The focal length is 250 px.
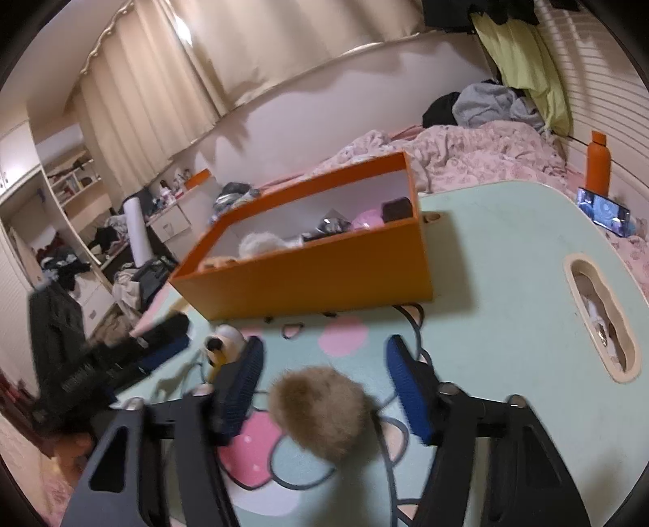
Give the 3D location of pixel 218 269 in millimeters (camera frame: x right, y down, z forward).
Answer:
(-87, -5, 191)

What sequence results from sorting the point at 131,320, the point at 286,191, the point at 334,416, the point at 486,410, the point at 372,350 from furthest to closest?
the point at 131,320 → the point at 286,191 → the point at 372,350 → the point at 334,416 → the point at 486,410

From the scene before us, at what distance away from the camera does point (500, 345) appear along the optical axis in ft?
0.370

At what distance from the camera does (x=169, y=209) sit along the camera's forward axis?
51.72 inches

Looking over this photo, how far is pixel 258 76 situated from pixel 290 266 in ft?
4.828

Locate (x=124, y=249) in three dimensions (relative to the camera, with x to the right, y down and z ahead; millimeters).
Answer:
(-1663, -219, 1585)

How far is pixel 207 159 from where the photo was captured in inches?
58.36

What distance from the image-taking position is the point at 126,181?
4.937ft

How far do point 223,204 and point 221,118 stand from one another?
22.37 inches

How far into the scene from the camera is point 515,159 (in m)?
0.464

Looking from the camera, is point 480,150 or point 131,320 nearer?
point 480,150

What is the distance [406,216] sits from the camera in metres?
0.179

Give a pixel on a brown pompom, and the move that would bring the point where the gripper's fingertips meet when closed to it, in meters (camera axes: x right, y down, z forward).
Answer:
(320,409), offset (-0.003, 0.026, -0.024)

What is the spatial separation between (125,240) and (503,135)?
8.357ft

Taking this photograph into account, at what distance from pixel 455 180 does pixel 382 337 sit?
66.2cm

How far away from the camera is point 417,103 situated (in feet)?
3.295

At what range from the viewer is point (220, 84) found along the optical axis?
1089mm

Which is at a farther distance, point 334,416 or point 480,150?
point 480,150
